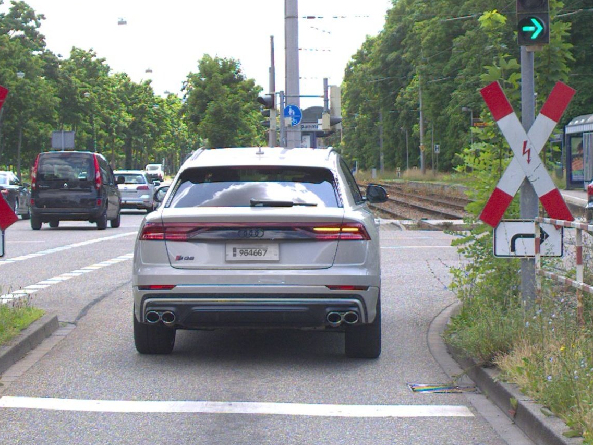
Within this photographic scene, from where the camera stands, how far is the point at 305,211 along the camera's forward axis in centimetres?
1345

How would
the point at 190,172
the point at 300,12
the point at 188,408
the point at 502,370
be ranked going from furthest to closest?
the point at 300,12, the point at 190,172, the point at 502,370, the point at 188,408

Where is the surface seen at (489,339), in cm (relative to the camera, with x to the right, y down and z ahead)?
(139, 83, 1288)

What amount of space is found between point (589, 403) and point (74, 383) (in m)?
4.26

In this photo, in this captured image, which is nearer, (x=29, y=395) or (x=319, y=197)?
(x=29, y=395)

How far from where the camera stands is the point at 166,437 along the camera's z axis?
10.3m

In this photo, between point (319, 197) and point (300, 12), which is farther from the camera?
point (300, 12)

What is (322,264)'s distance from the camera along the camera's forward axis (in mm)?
13400

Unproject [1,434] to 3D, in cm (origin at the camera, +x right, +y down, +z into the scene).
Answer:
(-169, 121, 1028)

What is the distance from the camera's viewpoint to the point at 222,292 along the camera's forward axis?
13.4 m

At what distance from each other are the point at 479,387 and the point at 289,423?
98.3 inches

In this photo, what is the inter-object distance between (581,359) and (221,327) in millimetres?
3496

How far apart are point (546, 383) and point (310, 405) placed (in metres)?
1.58

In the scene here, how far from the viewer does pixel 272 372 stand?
44.5 feet

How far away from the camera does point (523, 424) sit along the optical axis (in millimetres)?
11146

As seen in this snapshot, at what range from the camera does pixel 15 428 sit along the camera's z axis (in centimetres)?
1049

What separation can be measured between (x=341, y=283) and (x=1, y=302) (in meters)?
7.14

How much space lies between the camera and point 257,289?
43.7ft

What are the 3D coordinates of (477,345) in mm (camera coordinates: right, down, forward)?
(1302, 875, 12855)

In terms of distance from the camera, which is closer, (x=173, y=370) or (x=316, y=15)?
(x=173, y=370)

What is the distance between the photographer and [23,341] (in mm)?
14492

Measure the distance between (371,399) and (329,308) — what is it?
1264 millimetres

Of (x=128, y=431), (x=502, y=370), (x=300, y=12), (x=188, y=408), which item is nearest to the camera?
(x=128, y=431)
